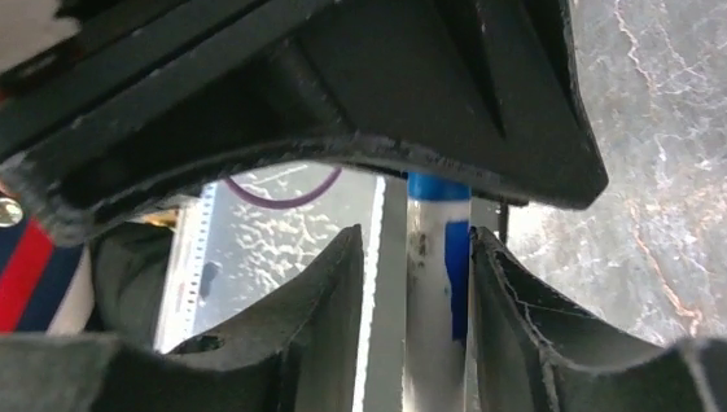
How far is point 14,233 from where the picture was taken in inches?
38.36

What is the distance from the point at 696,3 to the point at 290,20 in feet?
0.858

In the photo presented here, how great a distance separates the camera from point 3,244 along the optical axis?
0.960 metres

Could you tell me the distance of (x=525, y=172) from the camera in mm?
121

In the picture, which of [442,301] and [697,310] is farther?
[697,310]

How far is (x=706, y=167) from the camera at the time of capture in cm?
24.2

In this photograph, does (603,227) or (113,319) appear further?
(113,319)

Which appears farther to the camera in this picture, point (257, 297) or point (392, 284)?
point (257, 297)

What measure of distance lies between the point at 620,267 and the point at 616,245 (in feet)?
0.037

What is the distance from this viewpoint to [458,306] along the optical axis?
12.0 cm

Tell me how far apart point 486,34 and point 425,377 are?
0.240 feet

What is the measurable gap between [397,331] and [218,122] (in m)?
0.330

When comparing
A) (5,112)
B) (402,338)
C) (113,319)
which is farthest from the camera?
(113,319)

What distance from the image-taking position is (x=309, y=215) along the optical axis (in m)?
0.523

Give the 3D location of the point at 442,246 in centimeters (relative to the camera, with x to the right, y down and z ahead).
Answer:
(1.7, 0.9, 11.8)

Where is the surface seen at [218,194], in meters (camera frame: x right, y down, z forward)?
(-0.175, -0.015, 0.710)

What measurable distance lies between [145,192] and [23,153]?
0.046 ft

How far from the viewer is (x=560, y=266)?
298 millimetres

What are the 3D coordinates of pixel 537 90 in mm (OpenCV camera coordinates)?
(39, -26, 121)

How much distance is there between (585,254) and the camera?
11.28 inches

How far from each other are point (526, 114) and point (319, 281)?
0.188ft

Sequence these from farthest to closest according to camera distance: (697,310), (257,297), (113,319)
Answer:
(113,319), (257,297), (697,310)

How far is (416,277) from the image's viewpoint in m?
0.121
